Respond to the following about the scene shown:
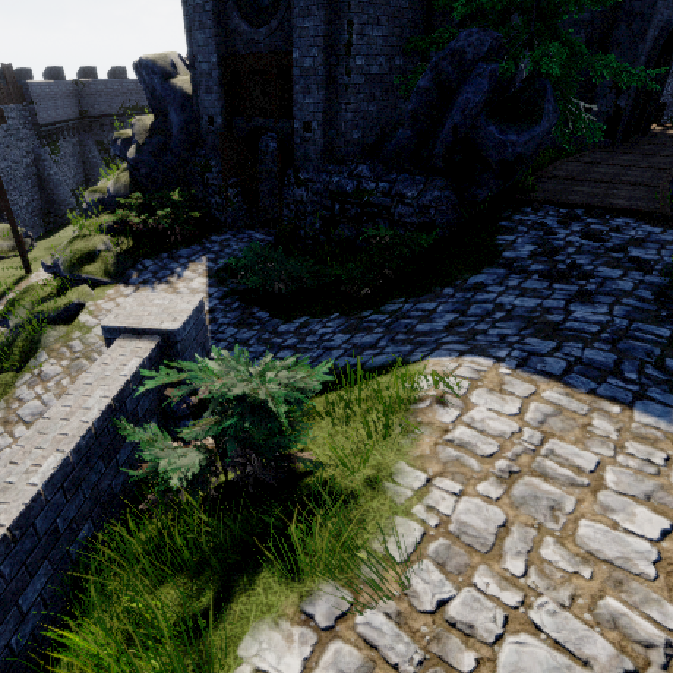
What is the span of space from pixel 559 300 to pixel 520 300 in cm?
48

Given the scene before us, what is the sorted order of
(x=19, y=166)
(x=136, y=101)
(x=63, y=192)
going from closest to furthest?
(x=19, y=166), (x=63, y=192), (x=136, y=101)

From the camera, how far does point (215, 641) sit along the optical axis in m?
2.54

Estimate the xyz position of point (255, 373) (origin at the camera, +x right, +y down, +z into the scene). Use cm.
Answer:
(-70, 33, 390)

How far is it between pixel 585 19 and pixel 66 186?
32041 millimetres

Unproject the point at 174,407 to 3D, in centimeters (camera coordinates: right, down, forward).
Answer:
(-197, 87, 546)

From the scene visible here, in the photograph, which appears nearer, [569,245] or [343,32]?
[569,245]

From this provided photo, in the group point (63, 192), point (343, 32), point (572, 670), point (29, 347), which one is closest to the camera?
point (572, 670)

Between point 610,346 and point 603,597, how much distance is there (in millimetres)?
3265

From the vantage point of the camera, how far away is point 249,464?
3900 millimetres

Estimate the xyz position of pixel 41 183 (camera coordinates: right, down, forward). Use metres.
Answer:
(-20.71, -10.63, 31.52)

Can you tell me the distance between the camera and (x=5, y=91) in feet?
91.6

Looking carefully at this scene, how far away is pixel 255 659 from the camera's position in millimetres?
2379

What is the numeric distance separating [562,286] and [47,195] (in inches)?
1401

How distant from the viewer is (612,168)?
47.5 ft

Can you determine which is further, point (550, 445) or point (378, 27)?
point (378, 27)

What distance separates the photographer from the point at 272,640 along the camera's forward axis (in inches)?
96.6

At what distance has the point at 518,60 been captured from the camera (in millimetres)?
10374

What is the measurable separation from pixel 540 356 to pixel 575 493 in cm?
200

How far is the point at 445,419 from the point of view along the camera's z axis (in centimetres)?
407

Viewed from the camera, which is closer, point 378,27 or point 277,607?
point 277,607

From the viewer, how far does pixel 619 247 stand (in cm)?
808

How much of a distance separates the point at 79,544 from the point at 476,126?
9.39m
